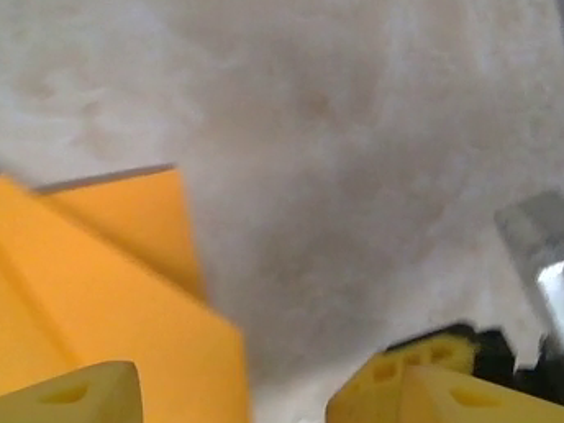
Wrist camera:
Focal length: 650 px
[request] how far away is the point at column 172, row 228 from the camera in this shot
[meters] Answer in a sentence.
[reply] The estimated depth of the point at column 172, row 228 from the camera is 0.254 meters.
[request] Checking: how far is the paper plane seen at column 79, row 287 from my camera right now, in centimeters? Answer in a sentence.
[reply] Seen from the camera, the paper plane seen at column 79, row 287 lies at a depth of 21.5 centimeters.
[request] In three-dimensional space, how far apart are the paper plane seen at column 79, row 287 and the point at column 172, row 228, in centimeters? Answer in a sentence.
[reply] A straight line from the paper plane seen at column 79, row 287 to the point at column 172, row 228 would be 5.0 centimeters long.
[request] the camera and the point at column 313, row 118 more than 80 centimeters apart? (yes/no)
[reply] no
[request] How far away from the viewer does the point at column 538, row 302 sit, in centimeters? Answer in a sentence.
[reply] From where the picture was taken, the point at column 538, row 302 is about 20.1 centimeters away.
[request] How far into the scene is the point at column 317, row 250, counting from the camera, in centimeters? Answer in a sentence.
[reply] From the viewpoint of this photo, the point at column 317, row 250 is 31.8 centimeters away.
